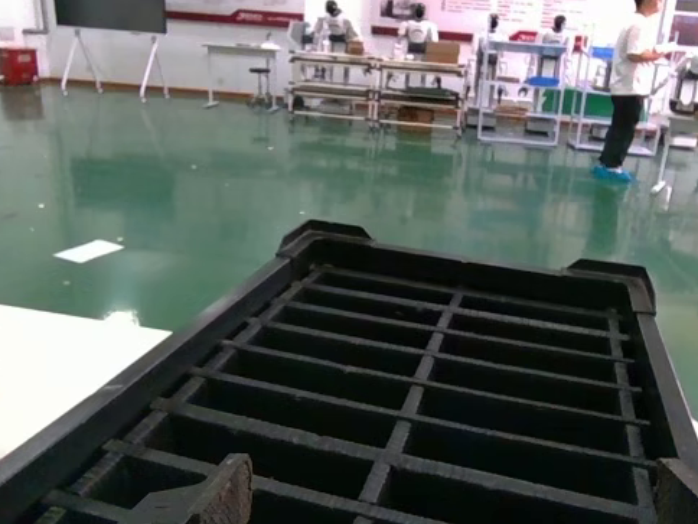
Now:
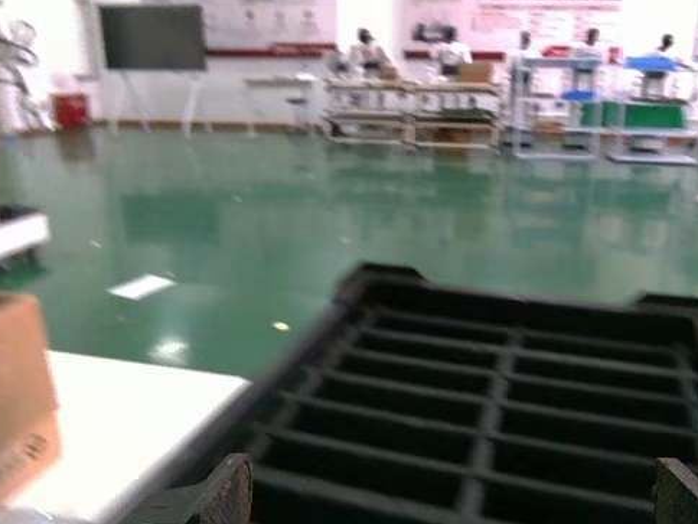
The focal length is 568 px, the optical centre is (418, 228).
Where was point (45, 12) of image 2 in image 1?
out of view
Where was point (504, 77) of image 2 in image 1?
[470, 58]
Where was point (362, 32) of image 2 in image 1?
[330, 4]
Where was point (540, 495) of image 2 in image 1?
[465, 436]
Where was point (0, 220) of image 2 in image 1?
out of view
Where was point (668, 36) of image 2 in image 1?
[633, 29]
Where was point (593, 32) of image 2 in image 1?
[560, 19]
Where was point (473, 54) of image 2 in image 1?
[441, 33]
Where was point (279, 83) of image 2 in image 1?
[242, 50]
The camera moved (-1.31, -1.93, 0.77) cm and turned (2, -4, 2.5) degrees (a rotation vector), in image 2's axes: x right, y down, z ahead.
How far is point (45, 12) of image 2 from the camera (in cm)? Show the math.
Match in image 1: out of view, so can't triangulate
Estimated depth ≈ 650.8 cm
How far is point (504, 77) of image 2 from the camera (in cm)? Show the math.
Match in image 1: (470, 58)
Lens distortion: small
With the camera's turn undone = (470, 58) rotated by (-2, 4, -2.5) degrees = (503, 75)
Parallax in y = 75 - 77 = -2 px, too small to triangulate
Estimated depth ≈ 646.3 cm
